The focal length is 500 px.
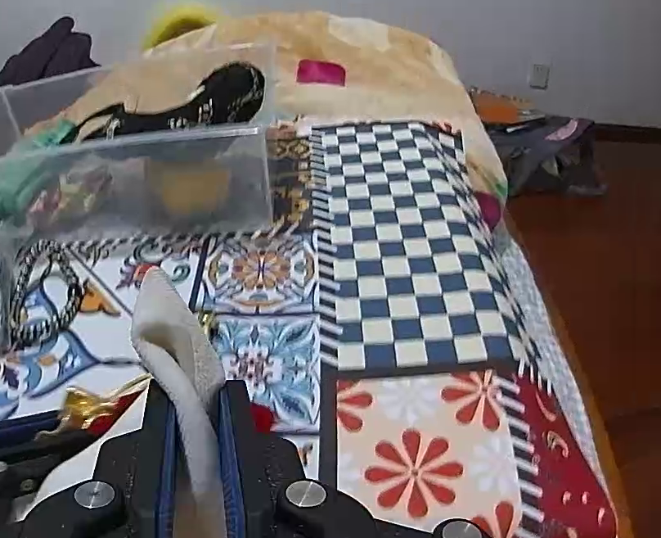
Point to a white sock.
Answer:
(181, 354)

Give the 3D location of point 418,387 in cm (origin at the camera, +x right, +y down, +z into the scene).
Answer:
(4.1, 5.2, 22.2)

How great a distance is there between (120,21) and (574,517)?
1.794 metres

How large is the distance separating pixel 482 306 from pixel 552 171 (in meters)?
1.413

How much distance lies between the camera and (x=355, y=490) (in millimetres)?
186

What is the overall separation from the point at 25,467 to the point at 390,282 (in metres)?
0.198

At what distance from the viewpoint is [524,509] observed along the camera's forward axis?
176mm

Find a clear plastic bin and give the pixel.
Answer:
[107, 166]

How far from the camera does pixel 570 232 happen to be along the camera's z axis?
1391mm

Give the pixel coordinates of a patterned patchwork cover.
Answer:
(410, 256)

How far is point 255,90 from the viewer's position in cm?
29.1

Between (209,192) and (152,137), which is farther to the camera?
(209,192)

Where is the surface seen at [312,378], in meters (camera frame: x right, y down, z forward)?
(-0.007, 0.050, 0.228)

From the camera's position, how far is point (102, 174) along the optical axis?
267mm

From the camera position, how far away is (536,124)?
1455mm

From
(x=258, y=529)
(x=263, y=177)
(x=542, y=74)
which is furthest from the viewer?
(x=542, y=74)

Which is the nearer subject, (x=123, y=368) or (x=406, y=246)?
(x=123, y=368)

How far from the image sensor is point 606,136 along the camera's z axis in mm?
1857

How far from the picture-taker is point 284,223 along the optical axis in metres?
0.315

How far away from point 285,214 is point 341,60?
63.0 centimetres
